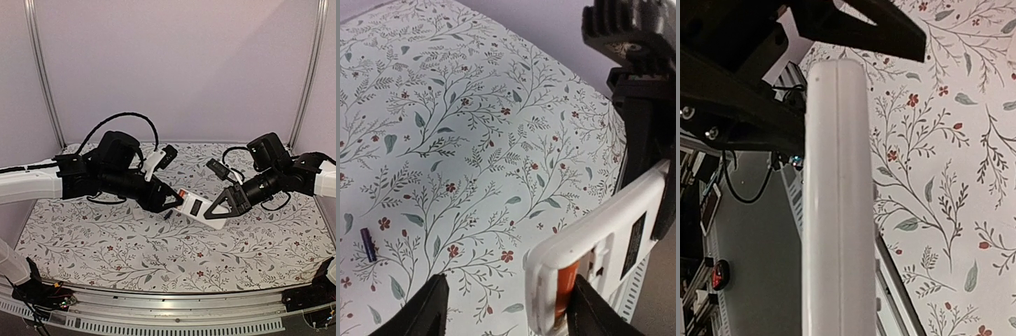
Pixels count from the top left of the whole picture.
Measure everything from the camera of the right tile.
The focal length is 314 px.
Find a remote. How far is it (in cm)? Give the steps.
Position in the image: (837, 209)
Endpoints: (802, 239), (874, 238)
Size in the image = sqrt((874 - 802)^2 + (239 - 238)^2) = 72 px
Actual size ≈ 1.6 cm
Depth = focal length * actual size / size in the image = 314 * 1.6 / 72 = 7.0 cm
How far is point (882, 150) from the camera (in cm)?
40.4
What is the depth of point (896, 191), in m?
0.371
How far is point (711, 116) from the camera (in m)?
0.126
